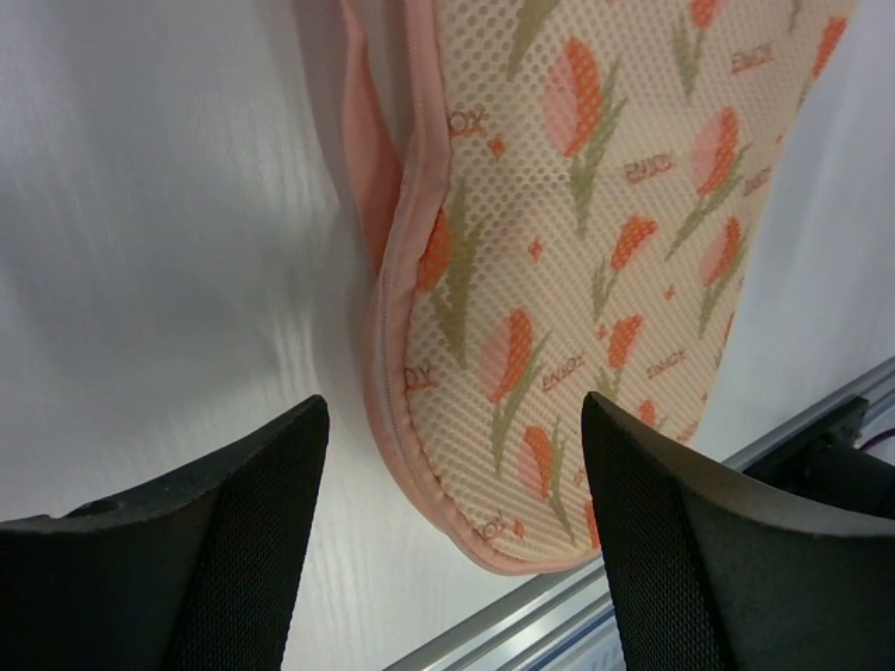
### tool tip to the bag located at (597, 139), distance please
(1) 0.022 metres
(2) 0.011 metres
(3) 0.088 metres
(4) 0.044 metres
3

